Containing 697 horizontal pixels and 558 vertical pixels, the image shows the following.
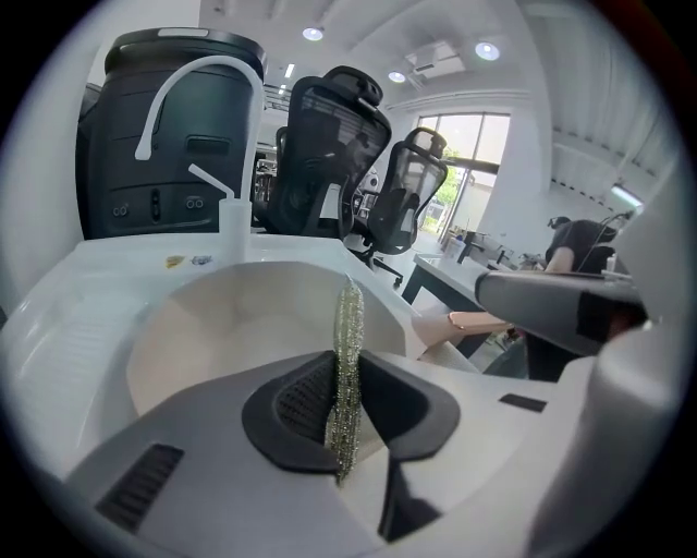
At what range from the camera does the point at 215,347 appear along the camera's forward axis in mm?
194

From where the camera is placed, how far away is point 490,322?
0.582ft

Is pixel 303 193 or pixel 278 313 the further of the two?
pixel 303 193

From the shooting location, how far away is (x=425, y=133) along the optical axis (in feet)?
2.448

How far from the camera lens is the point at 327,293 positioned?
291 millimetres

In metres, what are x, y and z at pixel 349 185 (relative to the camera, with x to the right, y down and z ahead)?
(0.015, -0.442, 0.760)

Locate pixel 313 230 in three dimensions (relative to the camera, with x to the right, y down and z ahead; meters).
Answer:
(-0.146, -0.194, 0.704)

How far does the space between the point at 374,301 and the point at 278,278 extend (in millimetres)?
177

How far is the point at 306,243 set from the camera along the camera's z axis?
395mm

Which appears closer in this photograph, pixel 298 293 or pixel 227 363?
pixel 227 363

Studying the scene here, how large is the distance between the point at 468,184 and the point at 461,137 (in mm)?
1608

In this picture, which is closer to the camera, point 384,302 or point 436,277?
point 384,302

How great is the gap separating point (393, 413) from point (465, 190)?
5.835m

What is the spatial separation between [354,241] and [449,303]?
120.0cm

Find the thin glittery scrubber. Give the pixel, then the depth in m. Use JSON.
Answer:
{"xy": [350, 327], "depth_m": 0.100}

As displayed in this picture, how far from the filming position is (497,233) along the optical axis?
311.0 centimetres

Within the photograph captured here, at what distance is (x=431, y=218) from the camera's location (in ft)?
16.154

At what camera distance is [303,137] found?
0.498m
